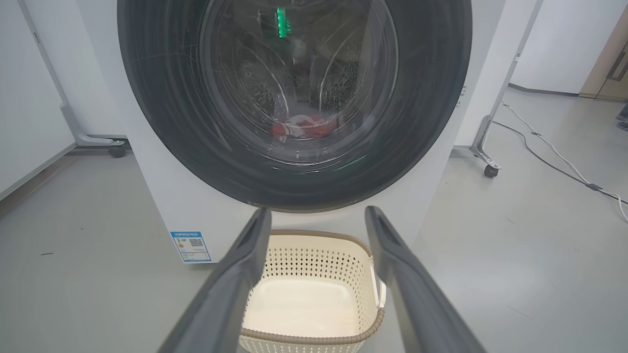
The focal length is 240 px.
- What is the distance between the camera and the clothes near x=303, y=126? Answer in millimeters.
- 479 mm
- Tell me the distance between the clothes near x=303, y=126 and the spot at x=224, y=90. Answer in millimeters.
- 157 mm
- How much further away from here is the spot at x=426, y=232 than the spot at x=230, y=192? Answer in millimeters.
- 394 mm
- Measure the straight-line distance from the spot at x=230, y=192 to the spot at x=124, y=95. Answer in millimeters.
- 225 mm
